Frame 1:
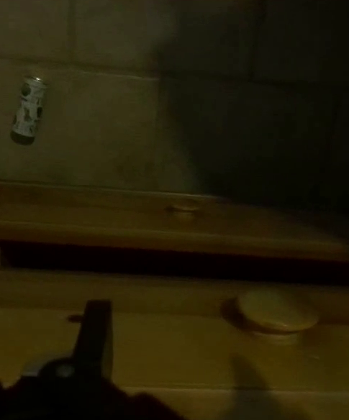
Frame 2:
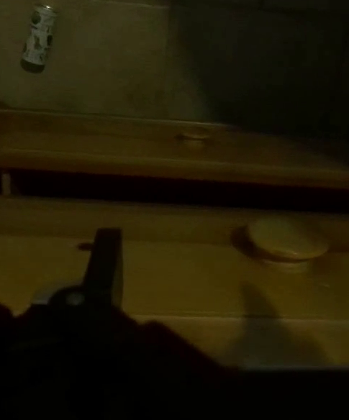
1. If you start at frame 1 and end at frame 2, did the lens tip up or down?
down
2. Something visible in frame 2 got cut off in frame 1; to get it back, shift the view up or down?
down
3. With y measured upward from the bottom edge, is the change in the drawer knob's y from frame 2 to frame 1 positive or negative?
negative
